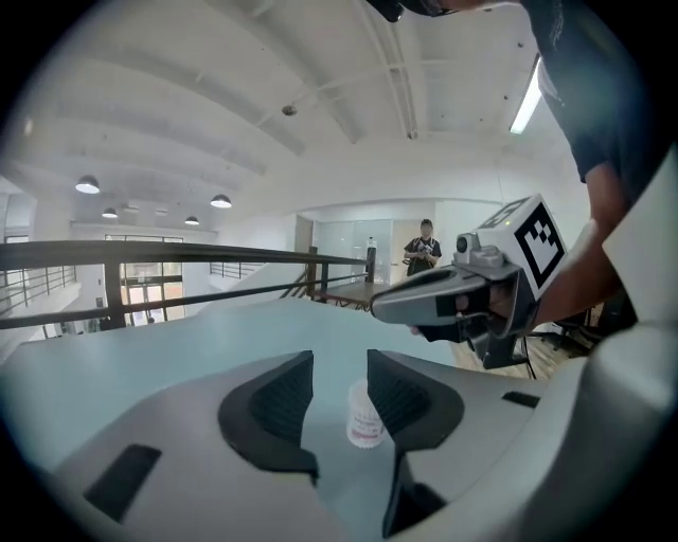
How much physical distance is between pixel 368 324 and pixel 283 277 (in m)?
2.497

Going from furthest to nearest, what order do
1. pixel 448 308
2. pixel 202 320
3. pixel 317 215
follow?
1. pixel 317 215
2. pixel 202 320
3. pixel 448 308

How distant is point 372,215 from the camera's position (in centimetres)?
416.5

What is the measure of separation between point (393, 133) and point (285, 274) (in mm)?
3429

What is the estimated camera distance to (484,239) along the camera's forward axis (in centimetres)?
12.0

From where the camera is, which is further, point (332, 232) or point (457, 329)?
point (332, 232)

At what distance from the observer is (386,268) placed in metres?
4.372

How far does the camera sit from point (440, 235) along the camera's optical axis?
7.793 feet

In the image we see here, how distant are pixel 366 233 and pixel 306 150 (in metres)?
2.696

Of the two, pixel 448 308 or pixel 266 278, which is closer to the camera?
pixel 448 308

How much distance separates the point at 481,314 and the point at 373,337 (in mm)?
410

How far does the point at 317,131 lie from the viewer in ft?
8.639

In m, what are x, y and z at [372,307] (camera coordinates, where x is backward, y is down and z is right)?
(-0.150, 0.034, 0.031)

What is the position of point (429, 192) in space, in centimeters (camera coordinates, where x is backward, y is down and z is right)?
(-226.0, -131.3, 147.2)

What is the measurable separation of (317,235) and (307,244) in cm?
57.0

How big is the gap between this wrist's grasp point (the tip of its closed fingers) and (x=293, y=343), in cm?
36.7

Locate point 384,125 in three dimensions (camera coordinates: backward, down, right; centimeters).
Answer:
(-227.2, -270.2, 81.6)

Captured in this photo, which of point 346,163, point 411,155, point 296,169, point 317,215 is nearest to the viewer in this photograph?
point 411,155

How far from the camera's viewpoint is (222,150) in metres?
2.687

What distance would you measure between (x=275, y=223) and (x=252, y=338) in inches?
170.22

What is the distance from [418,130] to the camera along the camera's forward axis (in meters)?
2.035

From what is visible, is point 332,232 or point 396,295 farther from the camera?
point 332,232

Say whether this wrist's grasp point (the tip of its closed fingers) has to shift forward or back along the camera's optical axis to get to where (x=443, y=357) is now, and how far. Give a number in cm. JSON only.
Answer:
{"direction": "forward", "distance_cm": 24.2}

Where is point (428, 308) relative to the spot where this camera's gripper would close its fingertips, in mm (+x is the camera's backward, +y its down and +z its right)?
(-8, -24, 64)

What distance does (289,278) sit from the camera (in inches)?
116.75

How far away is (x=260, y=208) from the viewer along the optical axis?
13.462 feet

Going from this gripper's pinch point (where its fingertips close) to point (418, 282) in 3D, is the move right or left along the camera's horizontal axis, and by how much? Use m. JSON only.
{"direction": "right", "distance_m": 0.078}
